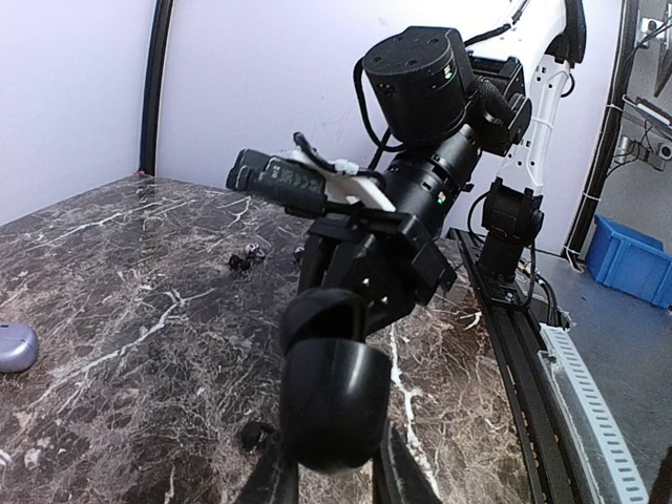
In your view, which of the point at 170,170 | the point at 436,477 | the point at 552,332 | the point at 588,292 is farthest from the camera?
the point at 170,170

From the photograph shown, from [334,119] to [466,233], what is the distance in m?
0.360

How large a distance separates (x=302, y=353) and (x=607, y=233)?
2.527ft

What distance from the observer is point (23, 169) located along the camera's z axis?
1.467 ft

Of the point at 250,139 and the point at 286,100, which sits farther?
the point at 250,139

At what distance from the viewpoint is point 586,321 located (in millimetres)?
437

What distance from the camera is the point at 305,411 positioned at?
66 millimetres

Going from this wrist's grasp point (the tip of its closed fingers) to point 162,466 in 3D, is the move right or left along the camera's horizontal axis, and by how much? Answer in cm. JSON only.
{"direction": "left", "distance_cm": 10.5}

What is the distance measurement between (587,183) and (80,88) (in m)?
1.045

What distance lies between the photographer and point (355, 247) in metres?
0.209

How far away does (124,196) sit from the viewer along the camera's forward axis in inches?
23.13

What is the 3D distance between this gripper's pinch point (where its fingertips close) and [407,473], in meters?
0.030

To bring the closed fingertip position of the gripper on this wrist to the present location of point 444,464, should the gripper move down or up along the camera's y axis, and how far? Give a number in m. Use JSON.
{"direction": "down", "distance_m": 0.096}

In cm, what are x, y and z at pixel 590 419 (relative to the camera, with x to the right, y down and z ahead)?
(25.3, 15.9, 25.6)

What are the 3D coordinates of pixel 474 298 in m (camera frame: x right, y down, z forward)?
(0.198, 0.061, 0.456)

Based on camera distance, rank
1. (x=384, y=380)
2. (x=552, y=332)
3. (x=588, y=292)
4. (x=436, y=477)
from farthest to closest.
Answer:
(x=588, y=292), (x=552, y=332), (x=436, y=477), (x=384, y=380)

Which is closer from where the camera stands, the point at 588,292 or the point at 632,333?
the point at 632,333

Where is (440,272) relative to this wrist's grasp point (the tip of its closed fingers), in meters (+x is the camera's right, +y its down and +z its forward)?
(0.066, -0.043, 0.119)

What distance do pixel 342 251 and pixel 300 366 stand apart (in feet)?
0.486

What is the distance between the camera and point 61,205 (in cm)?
51.0

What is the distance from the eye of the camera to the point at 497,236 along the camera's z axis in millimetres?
489

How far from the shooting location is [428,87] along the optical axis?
0.187 m

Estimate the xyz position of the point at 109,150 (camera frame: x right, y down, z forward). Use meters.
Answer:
(-0.472, -0.223, 0.663)

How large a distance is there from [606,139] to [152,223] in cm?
87.1

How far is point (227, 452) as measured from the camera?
203 mm

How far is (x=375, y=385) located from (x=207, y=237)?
46.0cm

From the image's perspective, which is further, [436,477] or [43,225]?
[43,225]
